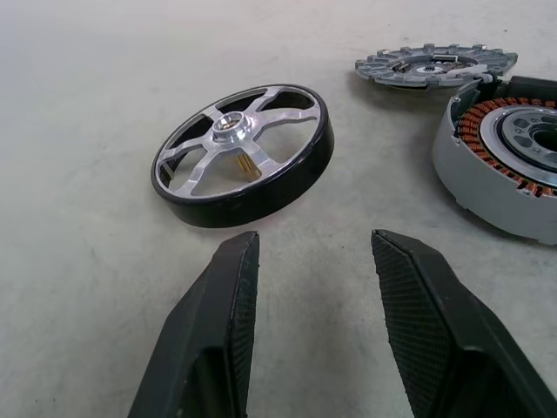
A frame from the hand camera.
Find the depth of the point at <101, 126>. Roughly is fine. Approx. 209 millimetres
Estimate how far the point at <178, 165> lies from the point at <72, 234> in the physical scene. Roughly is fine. Approx. 59 millimetres
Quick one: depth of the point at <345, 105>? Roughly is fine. Approx. 205 millimetres
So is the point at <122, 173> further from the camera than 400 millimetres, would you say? Nope
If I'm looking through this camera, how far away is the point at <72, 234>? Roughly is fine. Approx. 156 millimetres
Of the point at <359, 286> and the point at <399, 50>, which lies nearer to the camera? The point at <359, 286>
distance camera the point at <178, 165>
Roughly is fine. Approx. 178 millimetres
